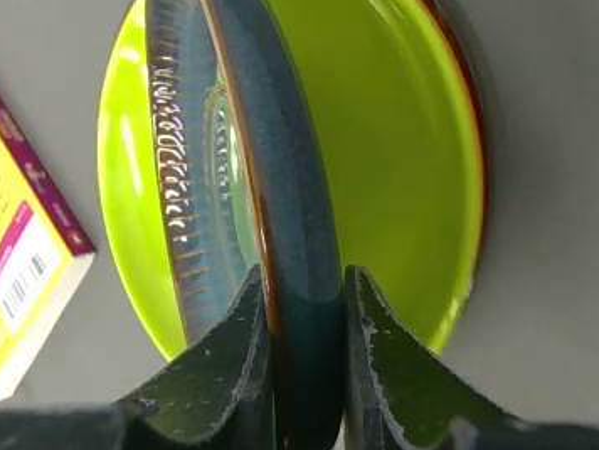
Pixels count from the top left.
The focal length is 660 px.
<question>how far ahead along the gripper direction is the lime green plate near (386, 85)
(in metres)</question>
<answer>It's 0.055 m.</answer>
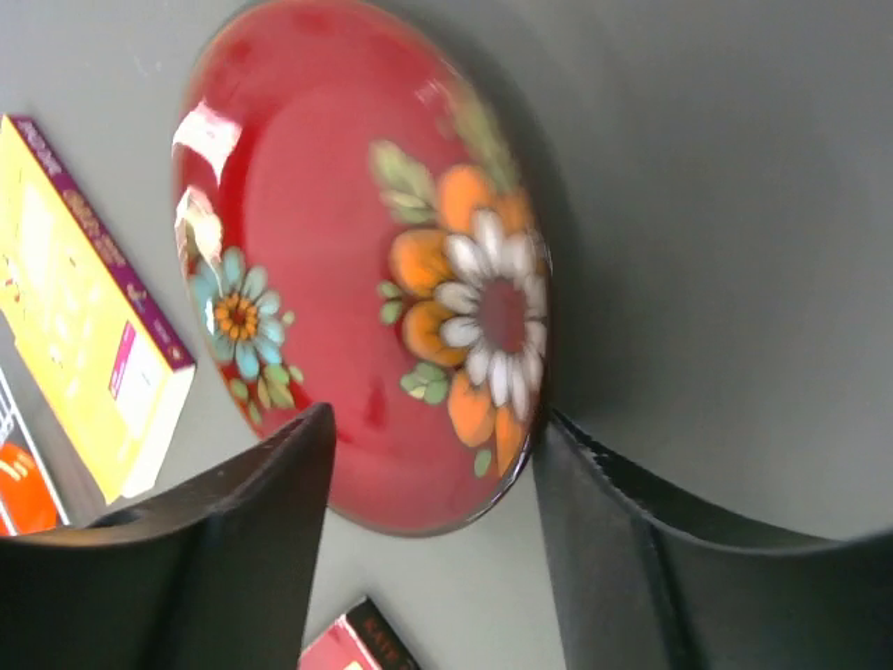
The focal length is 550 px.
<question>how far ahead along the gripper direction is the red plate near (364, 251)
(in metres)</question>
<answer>It's 0.045 m.</answer>
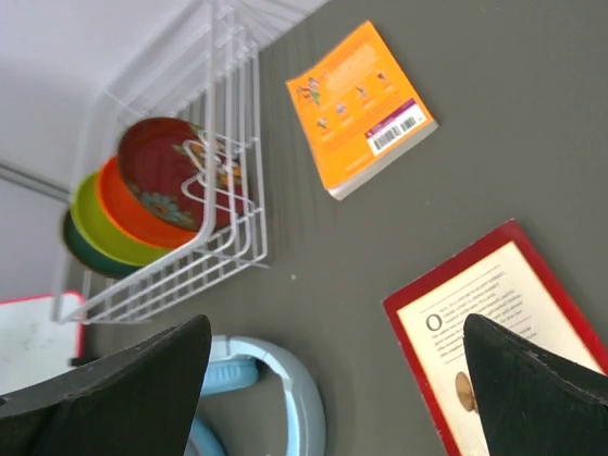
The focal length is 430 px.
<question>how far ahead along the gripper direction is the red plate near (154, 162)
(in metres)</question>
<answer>It's 0.325 m.</answer>
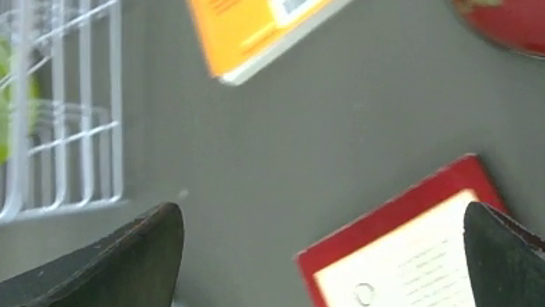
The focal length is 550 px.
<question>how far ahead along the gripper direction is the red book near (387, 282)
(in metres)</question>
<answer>It's 0.058 m.</answer>
